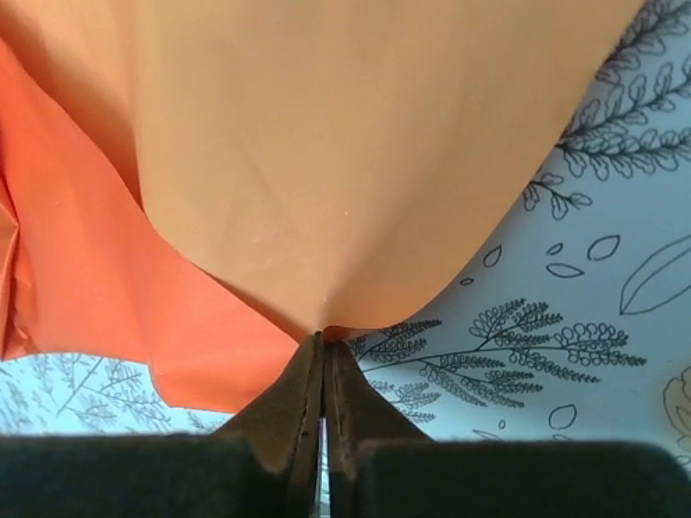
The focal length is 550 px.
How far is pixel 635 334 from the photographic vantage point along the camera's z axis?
0.10m

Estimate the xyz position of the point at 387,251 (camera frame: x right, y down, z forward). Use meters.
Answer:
(0.010, -0.002, 0.125)

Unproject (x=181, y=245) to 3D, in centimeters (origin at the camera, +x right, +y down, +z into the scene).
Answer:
(-4.8, -0.4, 16.0)

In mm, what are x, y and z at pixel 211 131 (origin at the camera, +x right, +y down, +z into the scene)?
(-33, -31, 135)

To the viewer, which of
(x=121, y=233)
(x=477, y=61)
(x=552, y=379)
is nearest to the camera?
(x=477, y=61)

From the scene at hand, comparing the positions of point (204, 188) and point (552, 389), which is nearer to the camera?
point (552, 389)

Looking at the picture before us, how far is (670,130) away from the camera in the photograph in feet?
0.29

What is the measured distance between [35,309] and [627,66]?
0.24 metres

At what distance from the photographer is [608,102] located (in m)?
0.09

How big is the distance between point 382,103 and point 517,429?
0.268ft

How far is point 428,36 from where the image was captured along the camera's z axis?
9.9cm

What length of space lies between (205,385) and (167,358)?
1.8 cm

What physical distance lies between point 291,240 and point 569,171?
6.7cm

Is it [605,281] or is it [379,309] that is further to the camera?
[379,309]

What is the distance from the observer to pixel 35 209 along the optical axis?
8.12 inches

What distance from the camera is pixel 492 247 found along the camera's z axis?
4.47 inches

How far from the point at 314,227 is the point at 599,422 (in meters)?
0.08

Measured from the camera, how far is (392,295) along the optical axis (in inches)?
5.13

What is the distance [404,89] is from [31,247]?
181 millimetres

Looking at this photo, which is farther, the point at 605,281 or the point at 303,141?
the point at 303,141

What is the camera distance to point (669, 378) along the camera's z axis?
0.10 metres

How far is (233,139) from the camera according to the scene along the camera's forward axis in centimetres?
13.4

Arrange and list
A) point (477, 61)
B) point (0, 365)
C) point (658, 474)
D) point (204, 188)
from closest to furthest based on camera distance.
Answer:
1. point (658, 474)
2. point (477, 61)
3. point (204, 188)
4. point (0, 365)
